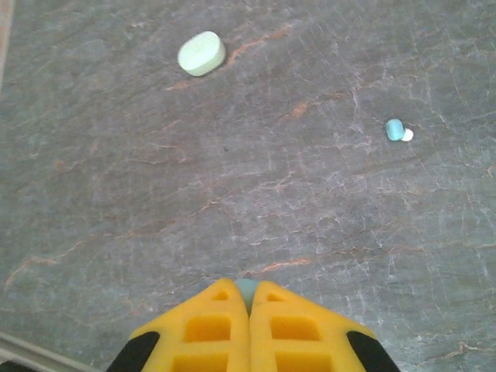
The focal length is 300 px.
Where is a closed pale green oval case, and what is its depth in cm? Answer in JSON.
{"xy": [201, 53], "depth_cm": 36.7}
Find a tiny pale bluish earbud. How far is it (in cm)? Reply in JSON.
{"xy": [246, 289], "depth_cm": 8.4}
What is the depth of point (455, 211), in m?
0.28
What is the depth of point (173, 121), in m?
0.40
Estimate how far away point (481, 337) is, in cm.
26.7
